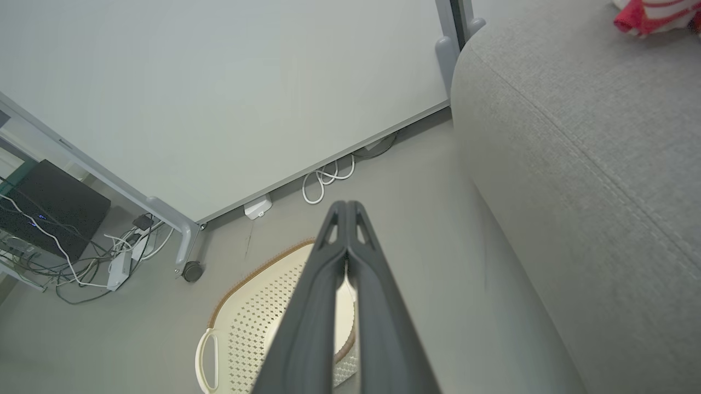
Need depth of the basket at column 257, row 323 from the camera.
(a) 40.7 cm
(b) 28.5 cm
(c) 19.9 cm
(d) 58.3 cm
d
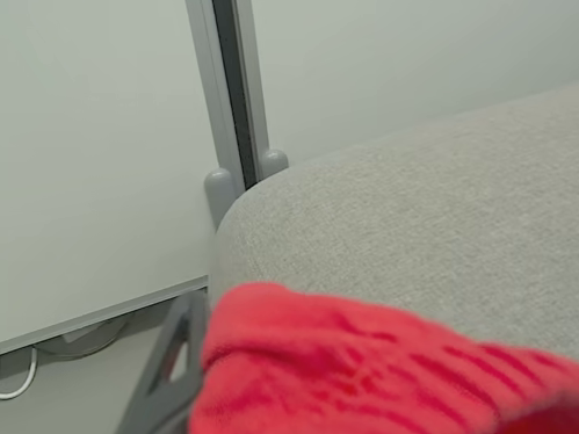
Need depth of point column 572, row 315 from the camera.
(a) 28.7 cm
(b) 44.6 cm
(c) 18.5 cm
a
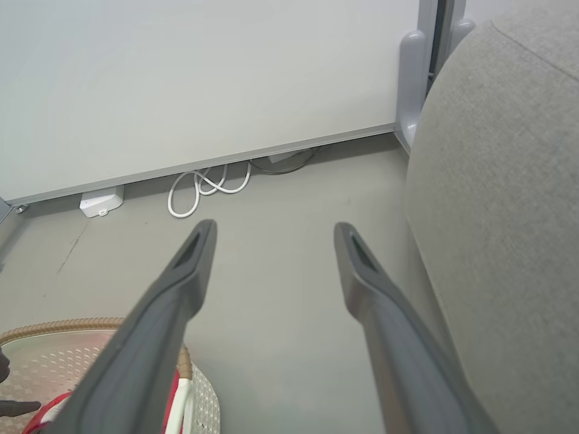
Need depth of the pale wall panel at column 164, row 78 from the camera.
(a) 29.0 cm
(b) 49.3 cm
b
